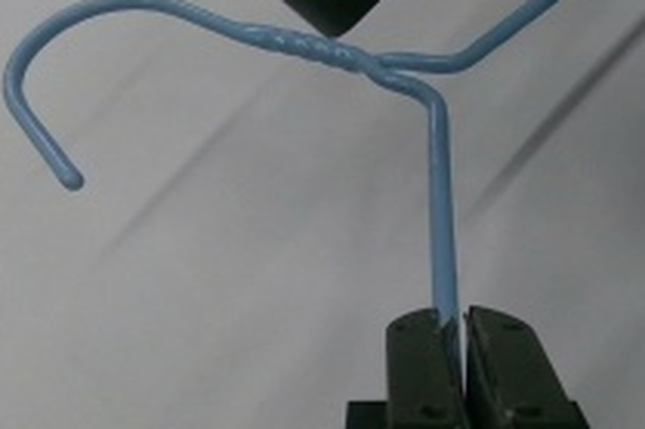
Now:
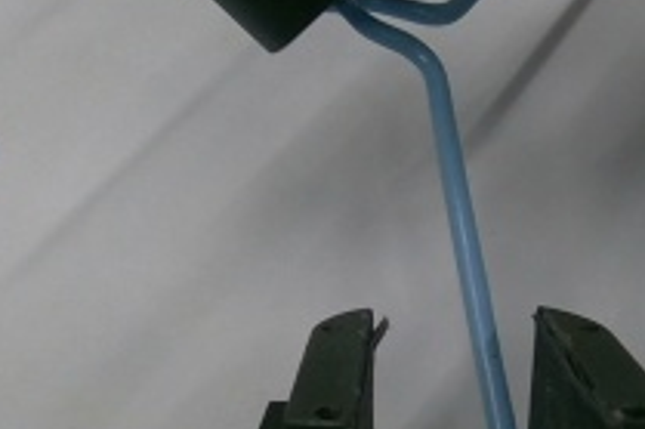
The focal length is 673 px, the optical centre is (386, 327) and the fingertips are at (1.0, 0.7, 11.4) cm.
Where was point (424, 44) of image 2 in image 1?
[433, 87]
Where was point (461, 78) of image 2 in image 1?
[469, 115]
